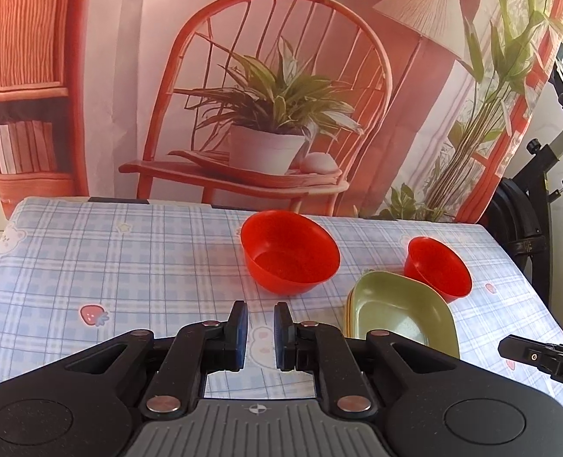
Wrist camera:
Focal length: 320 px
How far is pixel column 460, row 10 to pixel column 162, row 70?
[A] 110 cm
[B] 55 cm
[B] 55 cm
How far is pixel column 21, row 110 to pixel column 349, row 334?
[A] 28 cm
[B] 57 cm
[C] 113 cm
[B] 57 cm
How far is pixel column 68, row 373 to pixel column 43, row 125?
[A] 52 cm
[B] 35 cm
[A] 52 cm
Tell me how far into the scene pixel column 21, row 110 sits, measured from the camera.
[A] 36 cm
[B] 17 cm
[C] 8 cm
[A] 36 cm
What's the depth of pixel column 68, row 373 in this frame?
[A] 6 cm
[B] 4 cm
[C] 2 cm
[A] 6 cm
